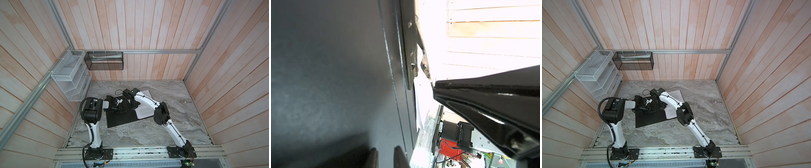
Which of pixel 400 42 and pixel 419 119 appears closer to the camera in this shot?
pixel 400 42

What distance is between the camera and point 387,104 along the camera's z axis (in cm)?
10.6

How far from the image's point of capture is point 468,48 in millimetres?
748

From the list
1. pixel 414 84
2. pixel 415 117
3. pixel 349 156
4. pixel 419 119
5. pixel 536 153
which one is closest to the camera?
pixel 349 156

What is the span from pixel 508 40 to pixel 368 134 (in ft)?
2.585

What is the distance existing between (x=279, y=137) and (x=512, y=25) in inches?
32.31

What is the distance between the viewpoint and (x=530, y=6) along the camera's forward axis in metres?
0.615

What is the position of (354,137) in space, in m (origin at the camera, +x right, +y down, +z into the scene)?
(-0.027, 0.026, 0.075)

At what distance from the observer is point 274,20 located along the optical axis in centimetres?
3.2

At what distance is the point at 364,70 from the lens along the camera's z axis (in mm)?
73

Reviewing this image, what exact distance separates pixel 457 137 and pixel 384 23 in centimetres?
56.0

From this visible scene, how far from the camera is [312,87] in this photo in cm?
4.7

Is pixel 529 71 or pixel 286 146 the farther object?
pixel 529 71

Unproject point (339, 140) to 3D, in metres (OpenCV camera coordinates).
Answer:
(-0.030, 0.024, 0.064)

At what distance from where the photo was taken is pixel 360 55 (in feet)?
0.221

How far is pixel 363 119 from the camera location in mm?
79

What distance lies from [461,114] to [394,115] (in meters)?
0.055

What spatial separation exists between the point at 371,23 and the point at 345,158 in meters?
0.064

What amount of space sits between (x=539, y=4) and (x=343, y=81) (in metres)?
0.811

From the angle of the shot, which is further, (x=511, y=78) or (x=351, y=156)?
(x=511, y=78)

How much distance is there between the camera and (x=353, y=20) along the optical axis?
5.8cm

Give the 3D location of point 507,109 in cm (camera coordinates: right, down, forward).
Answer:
(6.2, 1.4, 10.2)

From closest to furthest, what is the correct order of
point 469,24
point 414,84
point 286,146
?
point 286,146
point 414,84
point 469,24
